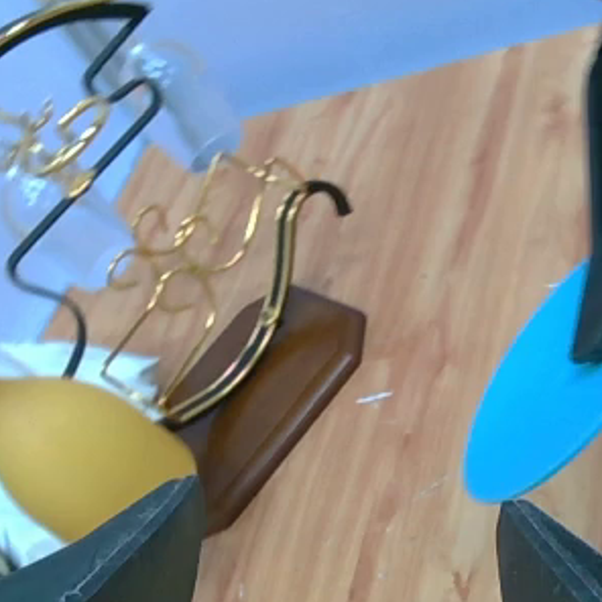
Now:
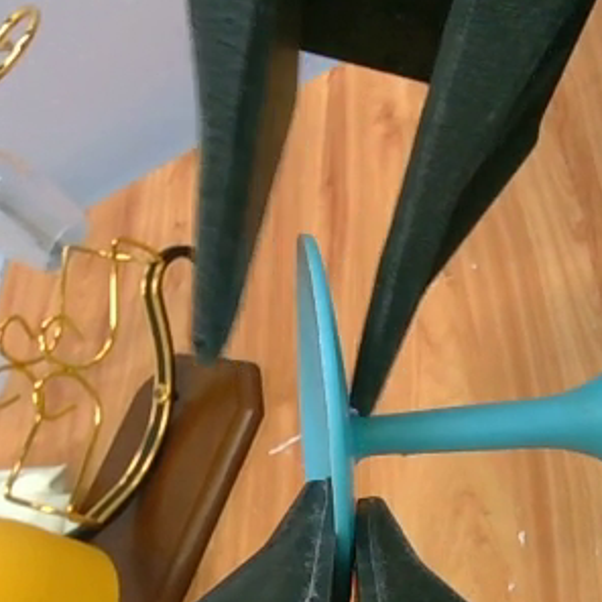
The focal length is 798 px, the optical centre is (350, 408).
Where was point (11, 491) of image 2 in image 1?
[107, 369]
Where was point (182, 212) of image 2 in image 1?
[325, 150]
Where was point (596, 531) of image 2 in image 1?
out of view
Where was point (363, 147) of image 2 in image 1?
[523, 132]
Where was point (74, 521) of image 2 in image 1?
[159, 413]
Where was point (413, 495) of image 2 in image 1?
hidden
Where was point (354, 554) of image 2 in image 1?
on the gripper
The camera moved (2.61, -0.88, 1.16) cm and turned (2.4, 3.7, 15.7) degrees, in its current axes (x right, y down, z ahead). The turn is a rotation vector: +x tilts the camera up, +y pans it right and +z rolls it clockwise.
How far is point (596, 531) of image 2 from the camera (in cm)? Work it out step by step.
Match in image 1: out of view, so can't triangulate
Estimated depth ≈ 39.1 cm
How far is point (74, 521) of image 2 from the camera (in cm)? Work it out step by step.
Match in image 1: (159, 413)
Lens distortion: small
Corrected for the turn = (159, 413) rotated by (-2.4, -3.7, -15.7) degrees = (117, 506)
Shift in x = 117 − 74 = 43 px
Pixels from centre = 117 − 350 = -233 px
Depth = (focal length × move right − pixels from centre × move ahead) ÷ shift = (798 × 2.61 − (-233) × 1.16) ÷ 43 = (2082.78 − (-270.28)) ÷ 43 = 2353.06 ÷ 43 = 54.7 cm
